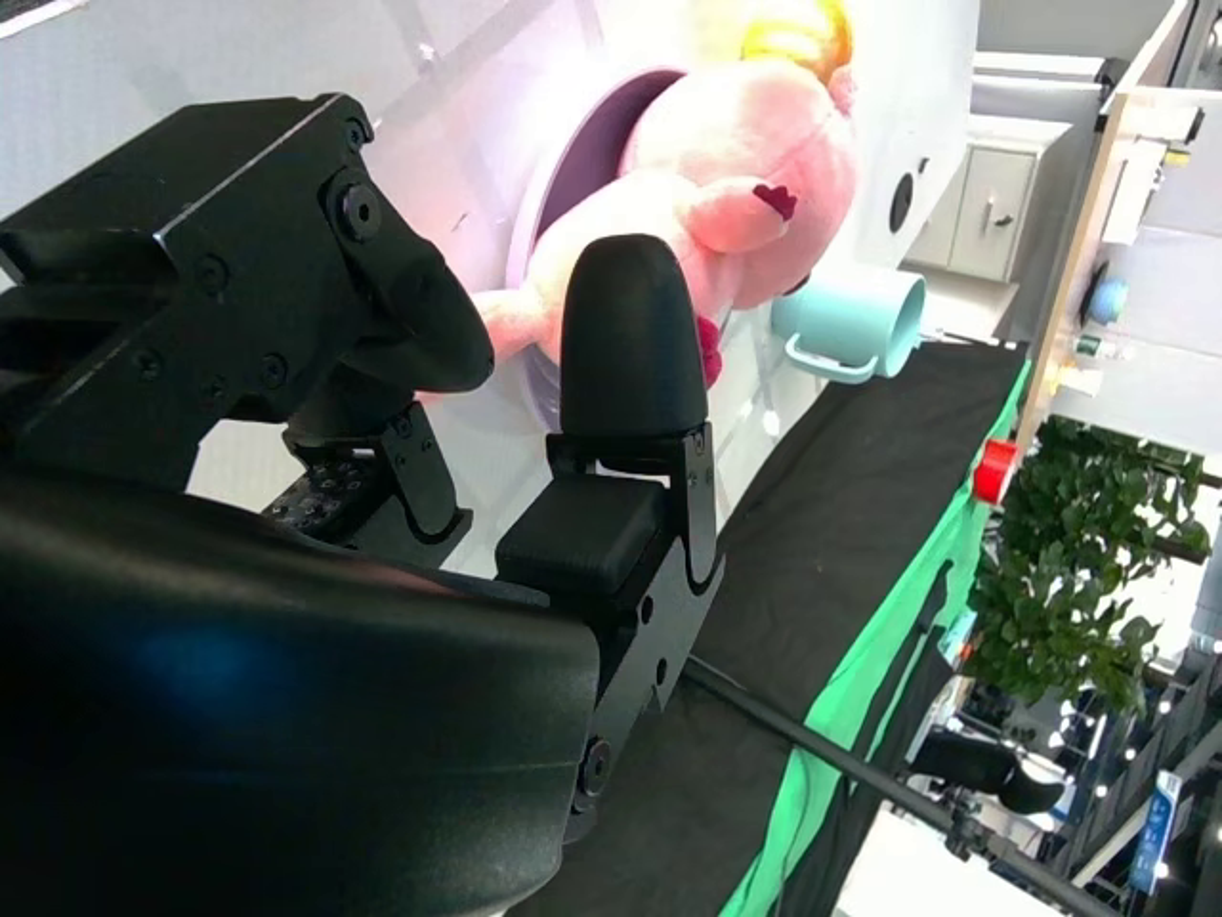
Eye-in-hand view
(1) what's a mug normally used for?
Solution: It's used for holding drinks like coffee or tea.
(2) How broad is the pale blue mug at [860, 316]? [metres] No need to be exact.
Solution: 0.11
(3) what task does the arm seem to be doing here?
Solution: Handling a pink plush toy
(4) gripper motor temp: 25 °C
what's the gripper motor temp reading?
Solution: 25 °C
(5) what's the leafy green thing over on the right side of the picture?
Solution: It's a plant with lots of green leaves.
